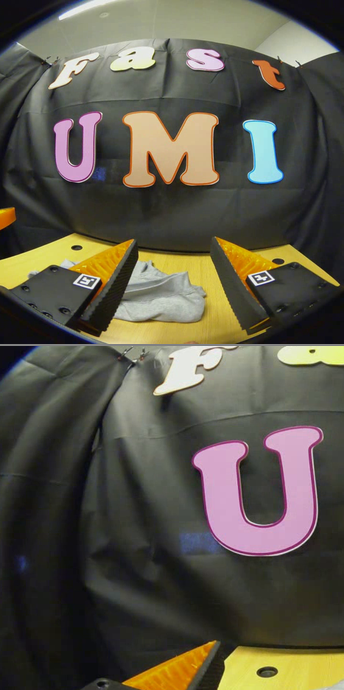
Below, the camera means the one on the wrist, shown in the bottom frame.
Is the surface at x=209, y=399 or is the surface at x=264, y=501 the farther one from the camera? The surface at x=209, y=399
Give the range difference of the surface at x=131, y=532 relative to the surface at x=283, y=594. 0.23 meters
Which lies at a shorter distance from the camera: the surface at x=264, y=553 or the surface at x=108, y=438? The surface at x=264, y=553
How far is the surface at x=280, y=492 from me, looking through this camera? 0.47 meters
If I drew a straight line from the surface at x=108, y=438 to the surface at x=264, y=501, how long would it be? 0.59 meters
